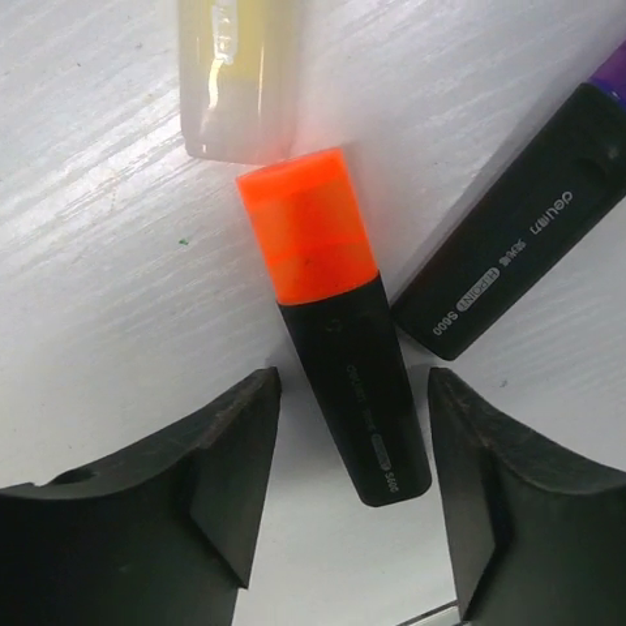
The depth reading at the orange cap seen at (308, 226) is 11.9 cm.
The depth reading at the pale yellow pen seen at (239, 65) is 10.8 cm.
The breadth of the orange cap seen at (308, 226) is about 2.6 cm.
